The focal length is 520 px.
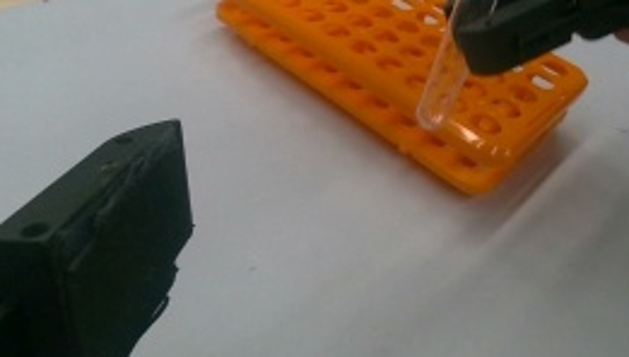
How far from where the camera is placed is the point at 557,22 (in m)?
0.175

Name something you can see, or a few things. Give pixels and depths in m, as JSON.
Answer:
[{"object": "orange rack", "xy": [398, 51], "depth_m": 0.314}]

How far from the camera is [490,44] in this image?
18.3cm

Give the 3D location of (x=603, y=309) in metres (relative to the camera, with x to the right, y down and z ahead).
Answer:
(0.147, 0.067, 0.257)

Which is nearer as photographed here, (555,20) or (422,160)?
(555,20)

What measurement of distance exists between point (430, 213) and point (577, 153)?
12.9 cm

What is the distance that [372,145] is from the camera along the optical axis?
1.067 feet

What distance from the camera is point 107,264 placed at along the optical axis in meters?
0.075

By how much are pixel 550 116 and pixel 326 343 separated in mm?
176

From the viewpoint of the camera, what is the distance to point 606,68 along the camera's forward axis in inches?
16.51

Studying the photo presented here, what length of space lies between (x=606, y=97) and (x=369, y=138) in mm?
207

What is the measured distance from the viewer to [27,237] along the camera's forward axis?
65 millimetres

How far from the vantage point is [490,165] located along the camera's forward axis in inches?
10.44

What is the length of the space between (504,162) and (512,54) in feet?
0.298

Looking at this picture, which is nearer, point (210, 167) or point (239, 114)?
point (210, 167)

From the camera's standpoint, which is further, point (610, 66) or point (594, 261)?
point (610, 66)

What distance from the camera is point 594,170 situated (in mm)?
329

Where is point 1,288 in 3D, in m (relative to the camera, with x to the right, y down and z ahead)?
(-0.037, 0.013, 0.068)
